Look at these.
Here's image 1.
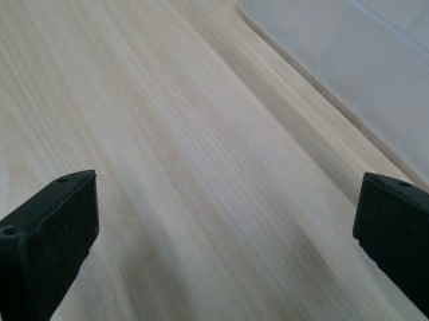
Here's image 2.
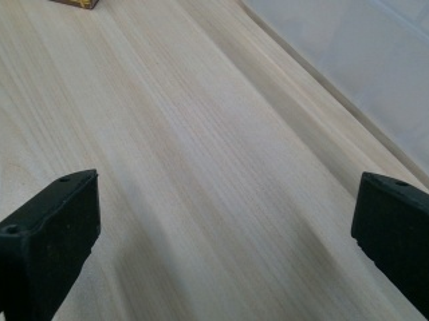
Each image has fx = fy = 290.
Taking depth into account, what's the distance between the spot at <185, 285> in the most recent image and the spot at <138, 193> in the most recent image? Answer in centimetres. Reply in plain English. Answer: Somewhere around 4.1 cm.
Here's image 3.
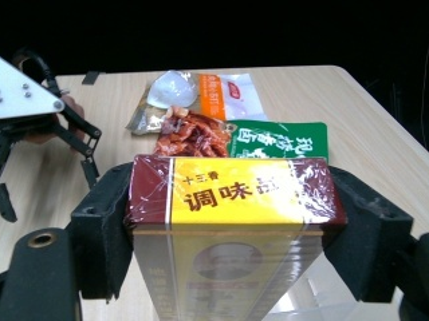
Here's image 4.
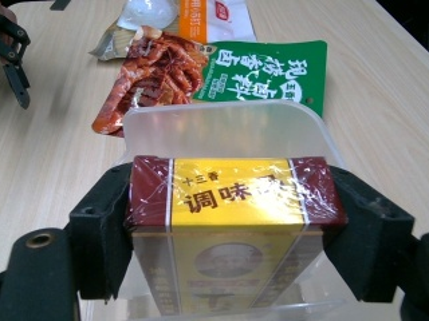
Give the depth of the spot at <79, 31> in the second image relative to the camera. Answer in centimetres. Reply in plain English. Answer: It's 16.2 cm away.
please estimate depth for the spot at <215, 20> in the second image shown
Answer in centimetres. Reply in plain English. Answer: I'd estimate 17.1 cm.
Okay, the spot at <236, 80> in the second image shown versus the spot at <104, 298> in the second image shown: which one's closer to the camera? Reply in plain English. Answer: The spot at <104, 298> in the second image shown is closer.
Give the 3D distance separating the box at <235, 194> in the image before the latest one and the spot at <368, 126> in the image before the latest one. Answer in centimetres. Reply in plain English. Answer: About 48.6 cm apart.
